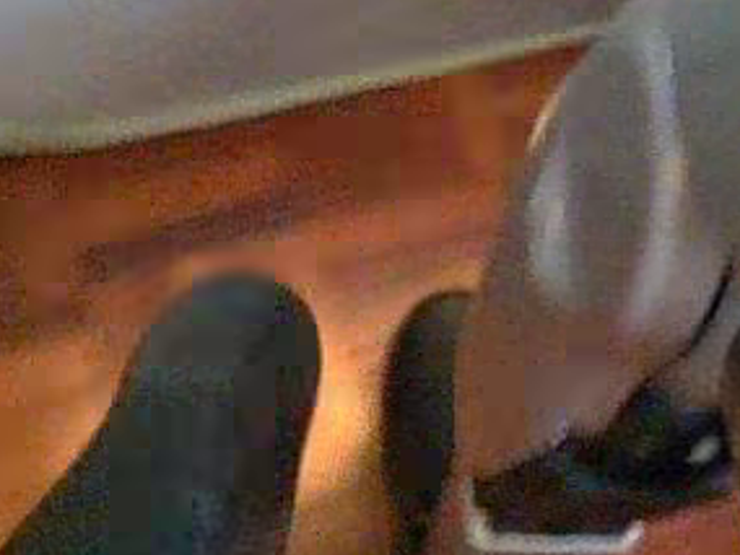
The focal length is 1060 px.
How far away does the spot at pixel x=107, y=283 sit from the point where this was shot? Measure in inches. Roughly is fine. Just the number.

22

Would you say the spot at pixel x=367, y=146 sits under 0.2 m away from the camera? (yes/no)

no

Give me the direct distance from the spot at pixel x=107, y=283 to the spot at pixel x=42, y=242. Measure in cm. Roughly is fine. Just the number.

4

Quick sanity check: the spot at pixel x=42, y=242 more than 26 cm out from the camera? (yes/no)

yes

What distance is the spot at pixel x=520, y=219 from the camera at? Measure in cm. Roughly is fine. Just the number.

24

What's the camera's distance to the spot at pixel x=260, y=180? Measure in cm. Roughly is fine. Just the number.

57

